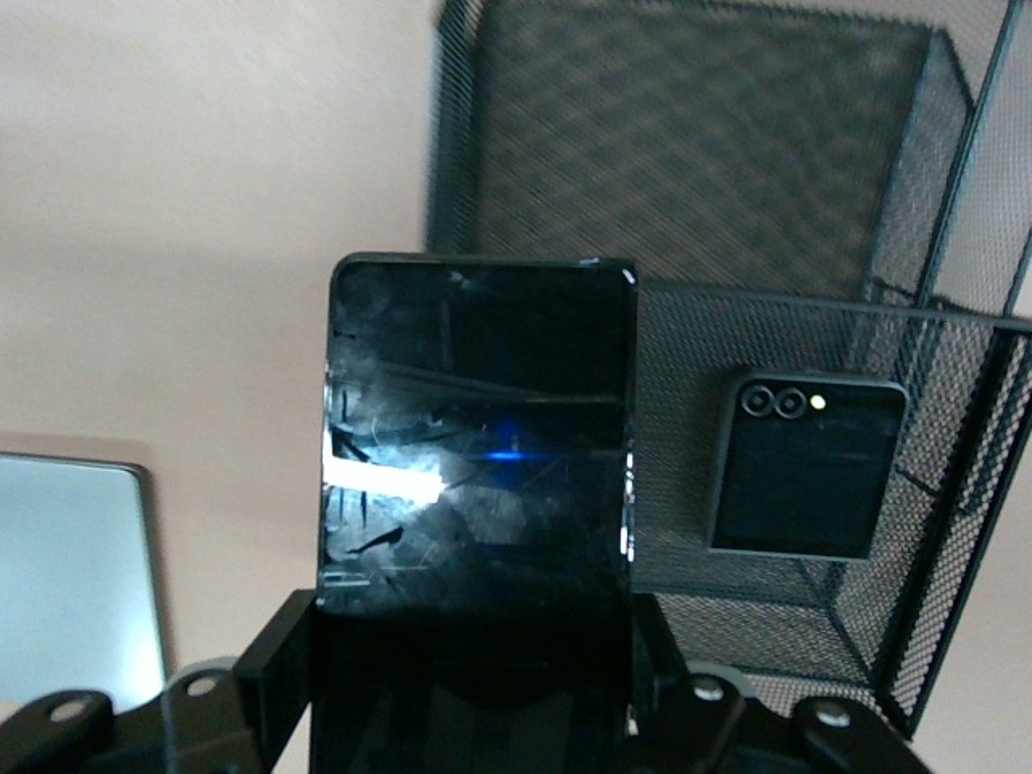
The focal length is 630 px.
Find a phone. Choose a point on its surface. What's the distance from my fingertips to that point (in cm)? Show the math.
Where the fingertips would meet: at (479, 616), depth ≈ 16.4 cm
Phone: at (808, 439), depth ≈ 25.7 cm
Forward = object depth - fingertip depth = 25.7 - 16.4 = 9.3 cm
Right of the fingertips ≈ 13.0 cm
Down from the fingertips ≈ -3.9 cm
Distance = √(forward² + right² + down²) = √(9.3² + 13.0² + (-3.9)²) = 16.5 cm
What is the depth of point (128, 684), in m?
0.485
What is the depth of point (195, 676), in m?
0.113
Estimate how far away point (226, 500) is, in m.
0.439
